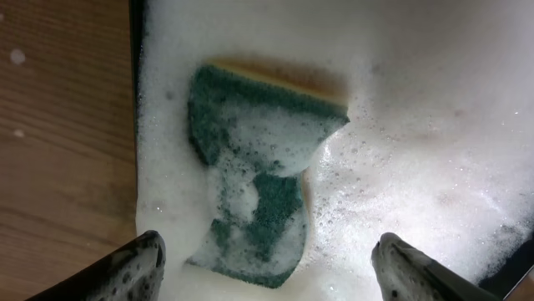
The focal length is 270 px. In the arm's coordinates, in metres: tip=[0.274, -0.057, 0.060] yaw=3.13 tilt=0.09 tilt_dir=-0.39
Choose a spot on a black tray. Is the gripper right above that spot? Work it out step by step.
Black tray: pixel (505, 283)
Where the gripper would land: (278, 159)
Error right in the picture ≈ 0.156 m
Error up in the picture ≈ -0.085 m
Picture right, in the arm's axes = (cos(yaw), sin(yaw)) = (cos(3.13), sin(3.13)) = (-1.000, 0.012)
Picture up, in the arm's axes = (-sin(yaw), cos(yaw)) = (-0.012, -1.000)
Move = error right · picture right + error up · picture up = 0.156 · (-1.000, 0.012) + (-0.085) · (-0.012, -1.000) = (-0.155, 0.087) m
Goal = tip + move = (0.274, -0.057) + (-0.155, 0.087) = (0.119, 0.030) m
Distance to move = √((-0.155)² + 0.087²) = 0.178 m
Lined up (within 0.02 m)? 0.178 ≥ 0.02, so no
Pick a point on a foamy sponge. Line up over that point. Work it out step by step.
Foamy sponge: pixel (262, 119)
Where the gripper would land: (278, 159)
Error right in the picture ≈ -0.008 m
Error up in the picture ≈ 0.026 m
Picture right, in the arm's axes = (cos(yaw), sin(yaw)) = (cos(3.13), sin(3.13)) = (-1.000, 0.012)
Picture up, in the arm's axes = (-sin(yaw), cos(yaw)) = (-0.012, -1.000)
Move = error right · picture right + error up · picture up = -0.008 · (-1.000, 0.012) + 0.026 · (-0.012, -1.000) = (0.008, -0.026) m
Goal = tip + move = (0.274, -0.057) + (0.008, -0.026) = (0.282, -0.083) m
Distance to move = √(0.008² + (-0.026)²) = 0.027 m
Lined up already (within 0.02 m)? 0.027 ≥ 0.02, so no
